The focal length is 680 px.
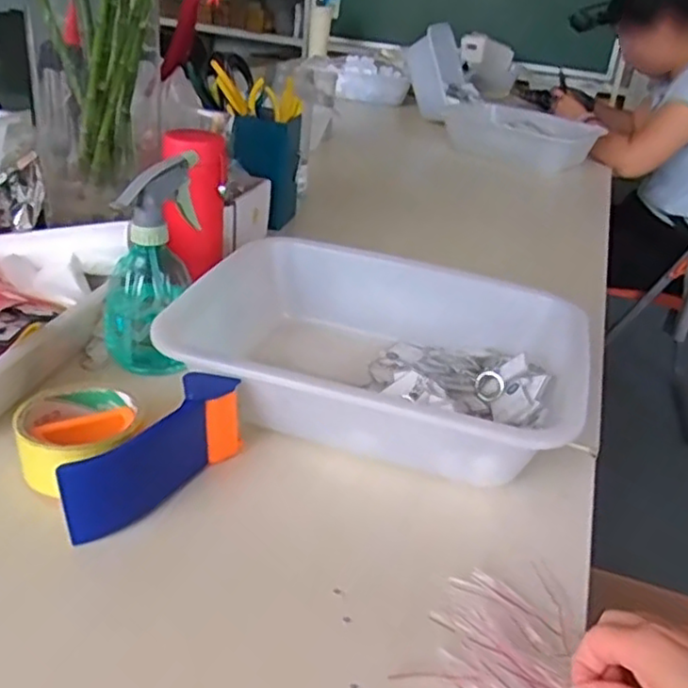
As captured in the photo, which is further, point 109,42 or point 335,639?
point 109,42

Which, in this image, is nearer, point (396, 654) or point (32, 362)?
point (396, 654)

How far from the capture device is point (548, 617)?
42.8cm

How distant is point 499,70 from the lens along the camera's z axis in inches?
92.08

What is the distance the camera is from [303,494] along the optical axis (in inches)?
19.56

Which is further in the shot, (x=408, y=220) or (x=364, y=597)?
(x=408, y=220)

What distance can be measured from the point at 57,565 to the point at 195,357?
168mm

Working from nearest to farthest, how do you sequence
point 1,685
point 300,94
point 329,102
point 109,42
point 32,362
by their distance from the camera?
point 1,685, point 32,362, point 109,42, point 300,94, point 329,102

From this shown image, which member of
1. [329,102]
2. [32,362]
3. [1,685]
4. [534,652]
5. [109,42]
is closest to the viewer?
[1,685]

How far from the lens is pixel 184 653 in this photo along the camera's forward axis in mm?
385

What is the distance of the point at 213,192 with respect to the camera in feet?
2.318

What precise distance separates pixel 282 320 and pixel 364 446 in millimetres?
217

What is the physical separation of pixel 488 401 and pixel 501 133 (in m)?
1.134

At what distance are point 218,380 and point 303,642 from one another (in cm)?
20.1

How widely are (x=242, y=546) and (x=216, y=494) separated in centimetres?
5.0

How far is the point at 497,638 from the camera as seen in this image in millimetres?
404

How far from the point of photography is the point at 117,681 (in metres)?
0.367

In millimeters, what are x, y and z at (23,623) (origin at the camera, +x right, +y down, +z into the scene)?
(-183, 159, 390)

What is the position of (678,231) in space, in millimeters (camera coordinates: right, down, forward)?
(824, -278, 1689)

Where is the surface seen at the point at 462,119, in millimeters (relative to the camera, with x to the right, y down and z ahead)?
(280, -532, 1621)

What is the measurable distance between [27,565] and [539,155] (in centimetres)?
143.6

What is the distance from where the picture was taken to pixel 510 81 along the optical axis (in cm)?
235.4

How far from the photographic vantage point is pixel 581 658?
0.378 m
